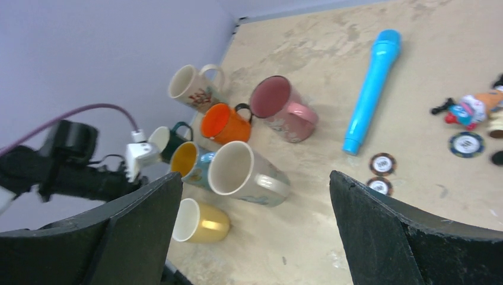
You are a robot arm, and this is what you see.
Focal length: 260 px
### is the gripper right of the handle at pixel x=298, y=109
No.

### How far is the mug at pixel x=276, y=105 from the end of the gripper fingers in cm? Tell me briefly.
32.2 centimeters away.

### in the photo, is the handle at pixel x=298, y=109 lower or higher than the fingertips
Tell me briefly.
The handle at pixel x=298, y=109 is higher in the photo.

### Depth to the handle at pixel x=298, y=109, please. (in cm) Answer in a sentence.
I'd estimate 42.2 centimeters.

